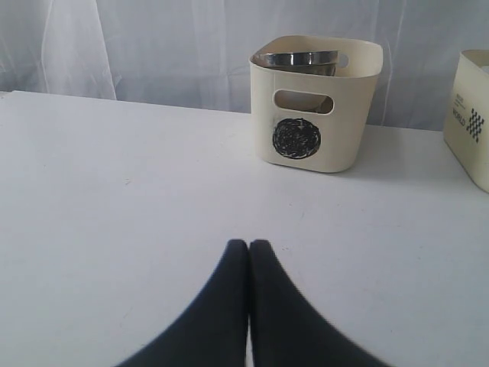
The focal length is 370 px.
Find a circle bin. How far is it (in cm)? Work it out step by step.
Location: (315, 115)
Edge pixels: (250, 98), (369, 108)
Span in the image = √((369 - 250)² + (108 - 98)²) = 119 px
Physical span ≈ 15.7 cm
Depth = focal length × physical span / span in the image = 370 × 15.7 / 119 = 48.8 cm
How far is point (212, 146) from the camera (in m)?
0.610
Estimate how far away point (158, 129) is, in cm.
66.5
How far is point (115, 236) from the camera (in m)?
0.403
